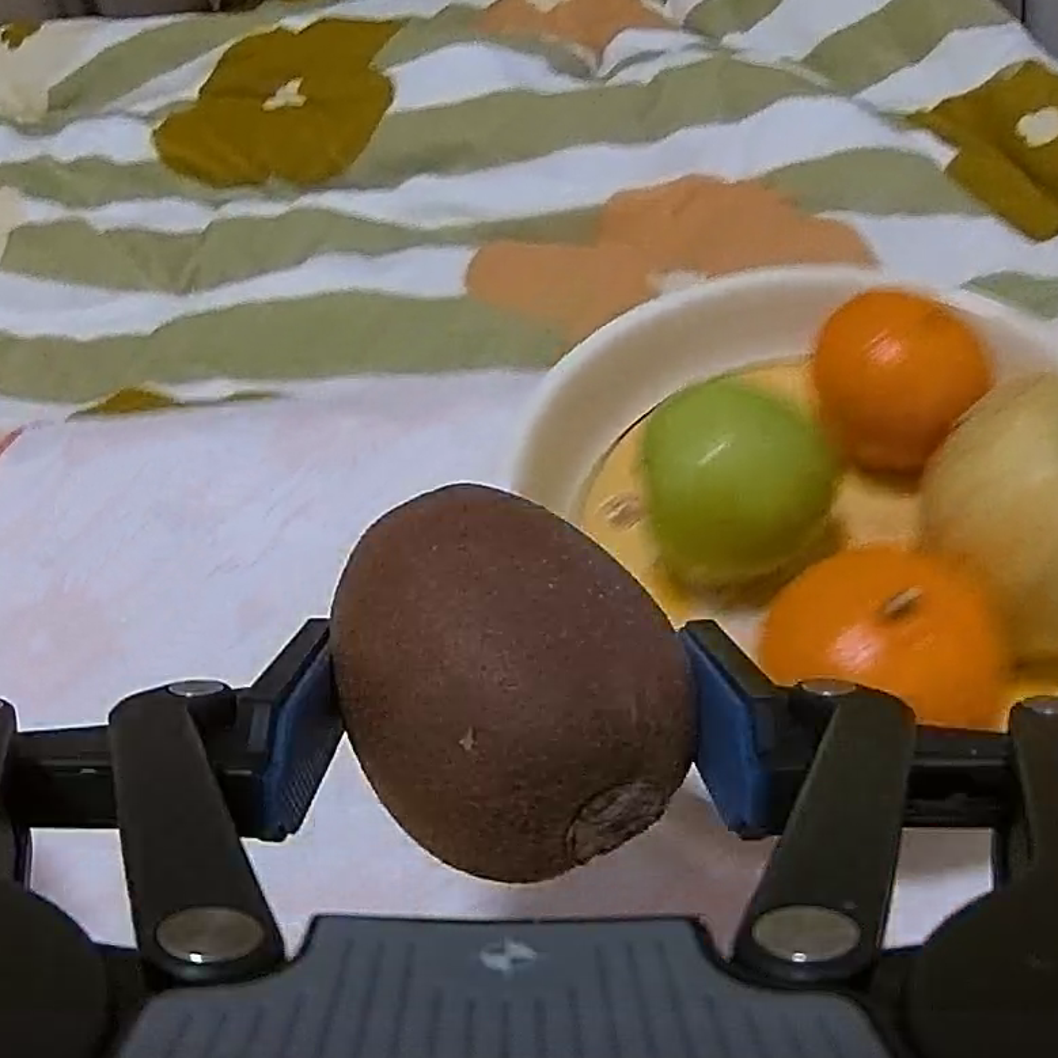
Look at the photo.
1. Would the brown kiwi need a longer hook than the yellow apple to pull it in to the camera?
no
2. Suppose two grippers wait at opposite side edges of the image. Which one, left or right, has the longer reach to the yellow apple?
left
3. To spot the yellow apple near the end of an edge-to-edge sweep of the photo, should the sweep begin at the left or right edge?
left
4. In a depth map coloured red for near and blue for far, would the yellow apple be bluer than the brown kiwi?
yes
